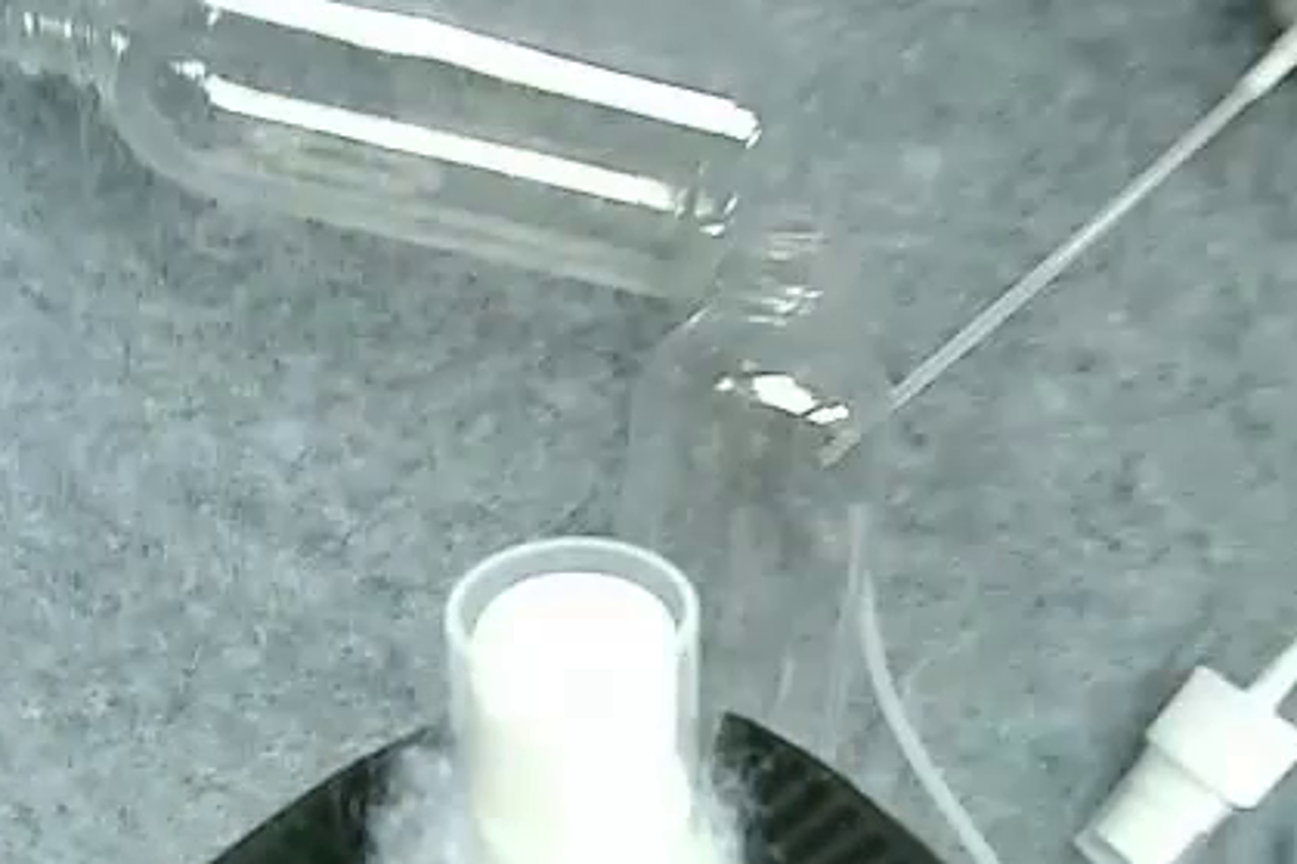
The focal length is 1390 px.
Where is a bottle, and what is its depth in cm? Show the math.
Location: (351, 106)
Opposite edges: (335, 224), (387, 1)
Apparent size = sqrt((387 - 335)**2 + (224 - 1)**2) = 229 px
True size ~ 3.6 cm
Distance from the camera = focal length * true size / apparent size = 1390 * 3.6 / 229 = 21.9 cm
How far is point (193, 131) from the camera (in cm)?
22.6
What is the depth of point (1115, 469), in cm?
25.4
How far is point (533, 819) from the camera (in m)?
0.108
